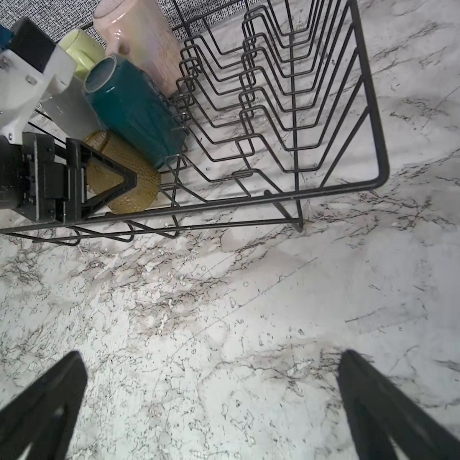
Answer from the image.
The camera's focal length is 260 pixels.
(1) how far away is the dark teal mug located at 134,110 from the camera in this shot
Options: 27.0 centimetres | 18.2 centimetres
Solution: 27.0 centimetres
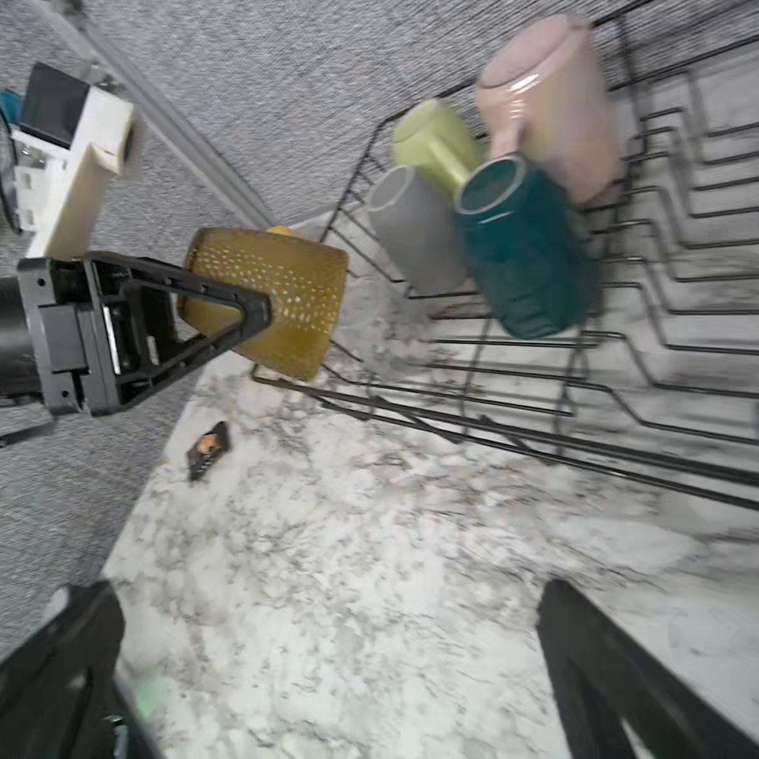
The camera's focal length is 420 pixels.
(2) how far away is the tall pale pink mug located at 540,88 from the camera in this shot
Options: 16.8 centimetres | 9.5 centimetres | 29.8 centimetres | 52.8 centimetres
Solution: 29.8 centimetres
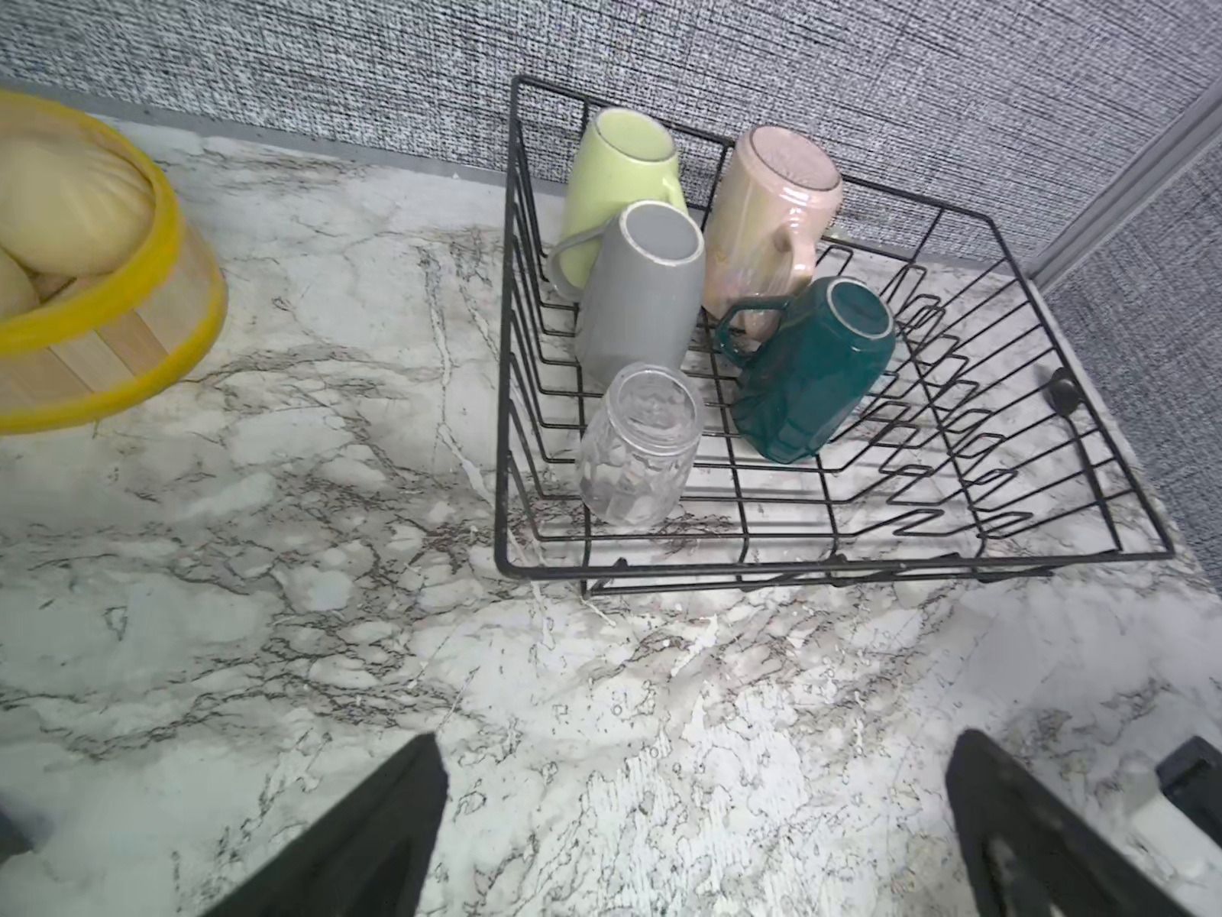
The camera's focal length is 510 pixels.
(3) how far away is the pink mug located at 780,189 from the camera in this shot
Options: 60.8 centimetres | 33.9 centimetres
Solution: 33.9 centimetres
